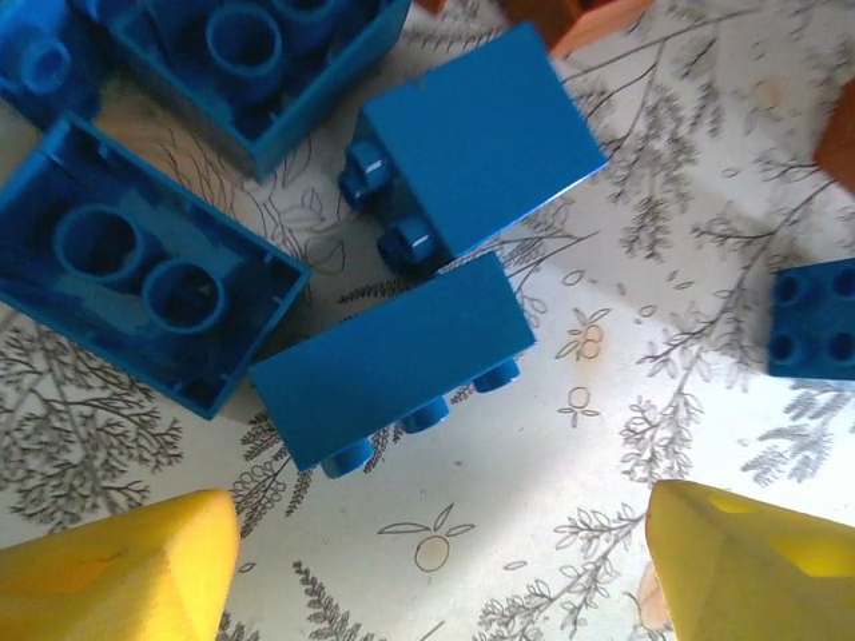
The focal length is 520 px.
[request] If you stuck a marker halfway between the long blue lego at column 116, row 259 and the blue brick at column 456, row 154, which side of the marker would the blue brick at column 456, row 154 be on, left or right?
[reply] Right
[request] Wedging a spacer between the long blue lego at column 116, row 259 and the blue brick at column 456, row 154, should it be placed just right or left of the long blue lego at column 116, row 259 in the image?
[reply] Right
